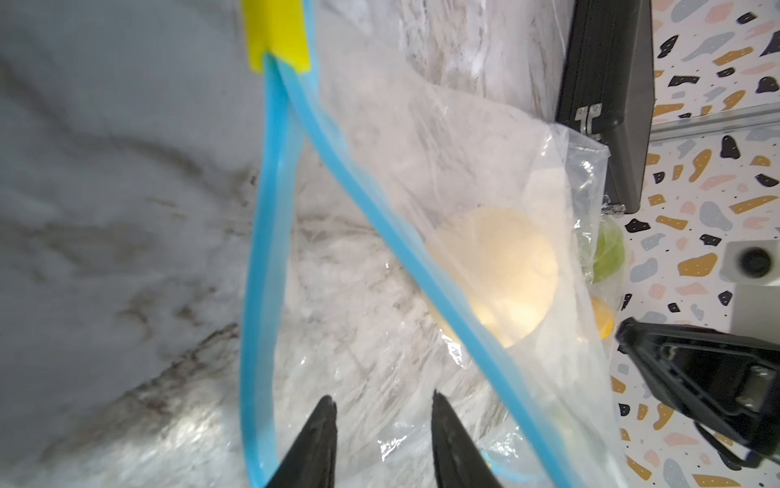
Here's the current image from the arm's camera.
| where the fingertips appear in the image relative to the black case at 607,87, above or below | below |
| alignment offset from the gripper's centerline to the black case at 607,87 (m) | right: 0.237, then up: 0.104 |
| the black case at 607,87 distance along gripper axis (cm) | 27.2 |
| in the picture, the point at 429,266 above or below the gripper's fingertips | above |
